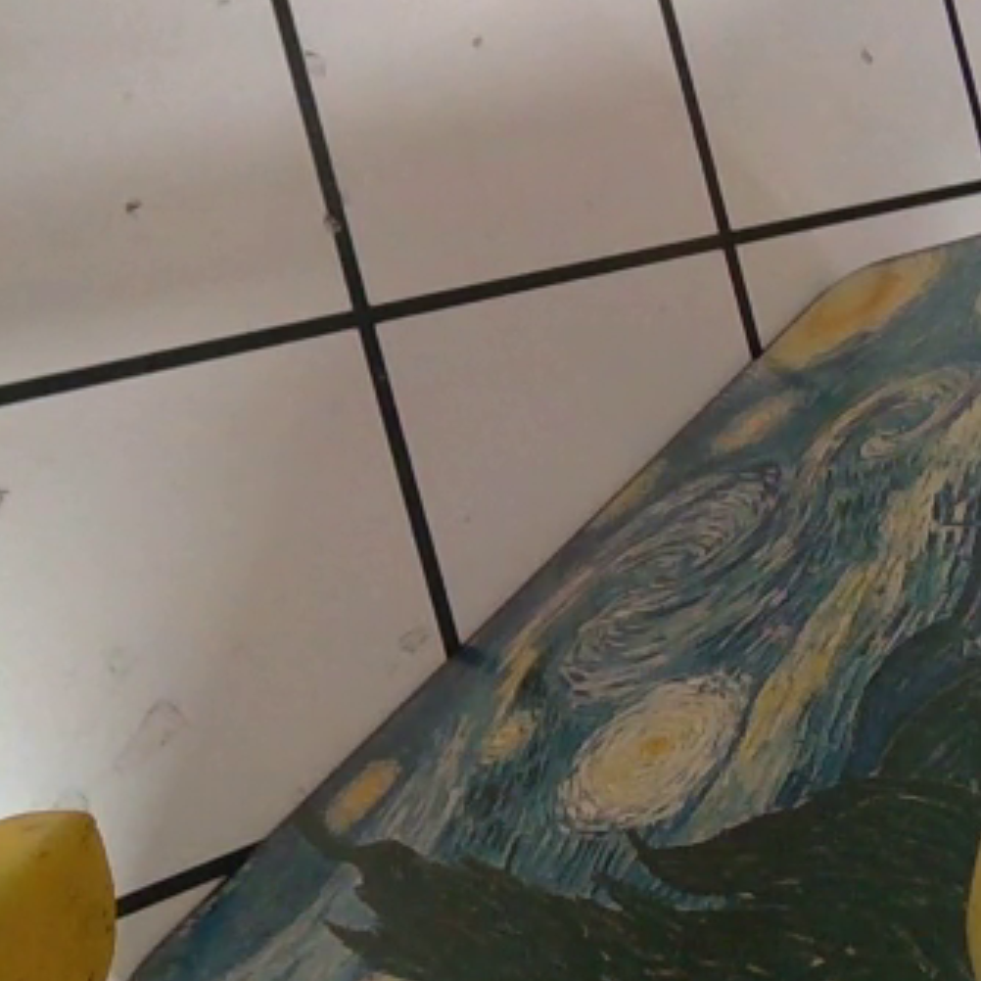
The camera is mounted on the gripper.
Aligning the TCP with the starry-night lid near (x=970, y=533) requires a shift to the right.
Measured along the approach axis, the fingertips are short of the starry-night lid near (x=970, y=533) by 75 mm.
